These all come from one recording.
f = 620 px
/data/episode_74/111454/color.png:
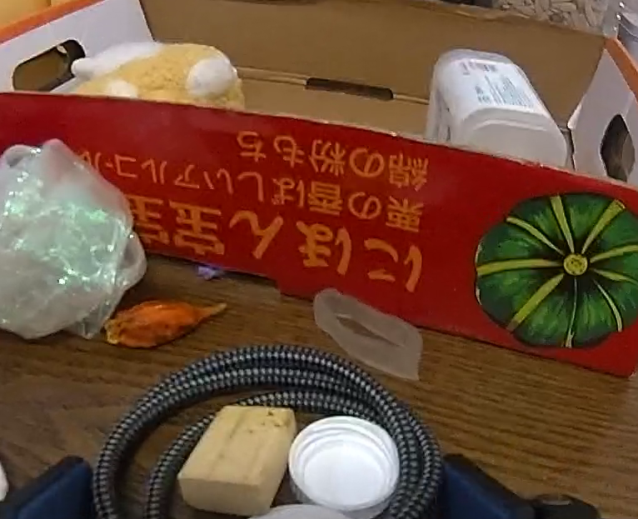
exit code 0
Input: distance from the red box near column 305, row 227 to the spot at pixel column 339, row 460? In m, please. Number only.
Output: 0.079
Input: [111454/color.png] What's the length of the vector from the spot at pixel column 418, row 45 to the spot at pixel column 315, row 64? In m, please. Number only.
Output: 0.071
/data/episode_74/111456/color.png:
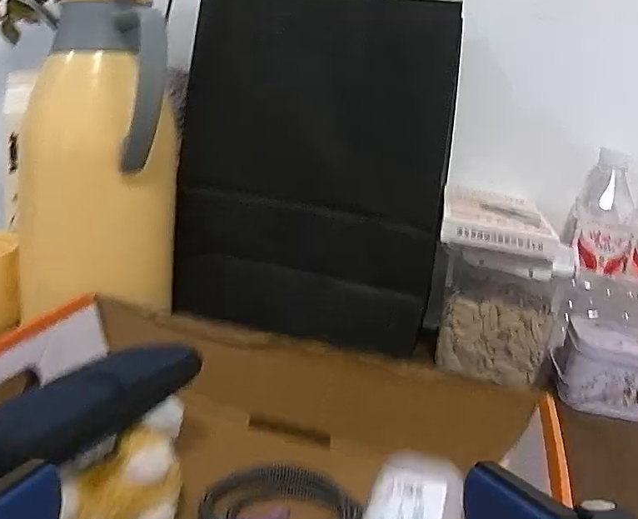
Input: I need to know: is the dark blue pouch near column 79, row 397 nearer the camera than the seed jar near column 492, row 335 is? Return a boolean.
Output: true
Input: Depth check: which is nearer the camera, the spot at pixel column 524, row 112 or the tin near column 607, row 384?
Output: tin near column 607, row 384
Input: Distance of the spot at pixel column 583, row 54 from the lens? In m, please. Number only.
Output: 0.576
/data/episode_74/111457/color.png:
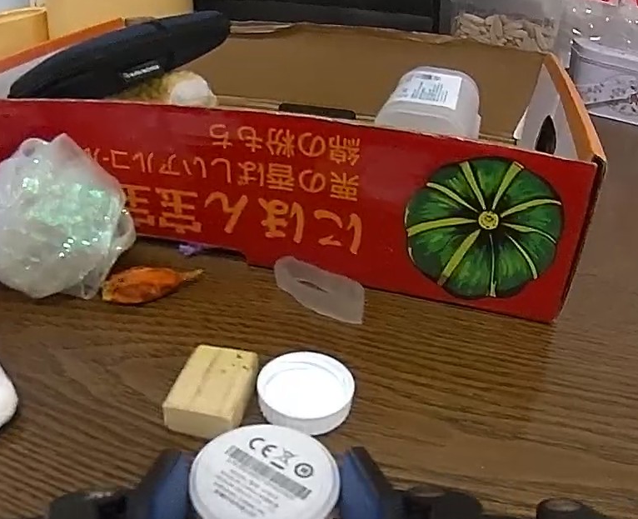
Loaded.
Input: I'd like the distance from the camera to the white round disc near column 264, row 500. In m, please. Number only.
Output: 0.151
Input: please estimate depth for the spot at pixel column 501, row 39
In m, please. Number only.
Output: 0.538
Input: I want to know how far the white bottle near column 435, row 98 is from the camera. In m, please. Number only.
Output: 0.267
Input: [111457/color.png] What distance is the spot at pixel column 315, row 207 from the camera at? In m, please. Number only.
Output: 0.241
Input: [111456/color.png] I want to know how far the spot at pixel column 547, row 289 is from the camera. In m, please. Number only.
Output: 0.507
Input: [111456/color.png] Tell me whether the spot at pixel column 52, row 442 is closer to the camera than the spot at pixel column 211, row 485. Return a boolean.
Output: true
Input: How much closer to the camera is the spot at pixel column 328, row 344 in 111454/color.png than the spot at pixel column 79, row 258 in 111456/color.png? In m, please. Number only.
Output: 0.266
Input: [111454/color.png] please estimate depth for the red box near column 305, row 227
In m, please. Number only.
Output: 0.202
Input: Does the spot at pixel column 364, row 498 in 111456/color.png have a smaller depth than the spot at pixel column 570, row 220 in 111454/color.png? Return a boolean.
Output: false
